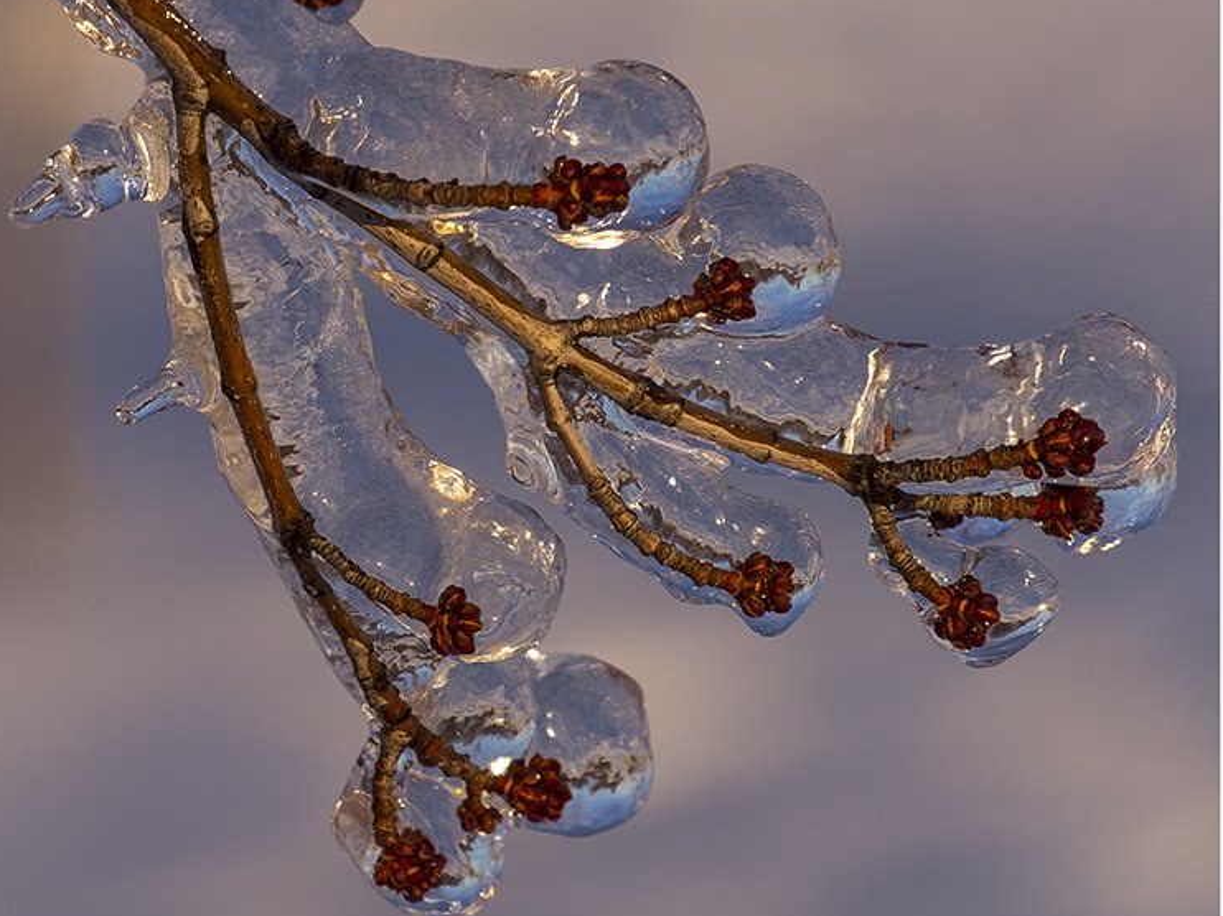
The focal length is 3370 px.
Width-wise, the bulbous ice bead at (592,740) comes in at 0.009 meters.
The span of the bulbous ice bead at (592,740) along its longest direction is 0.015 meters.
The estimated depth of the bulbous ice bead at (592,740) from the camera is 0.277 meters.
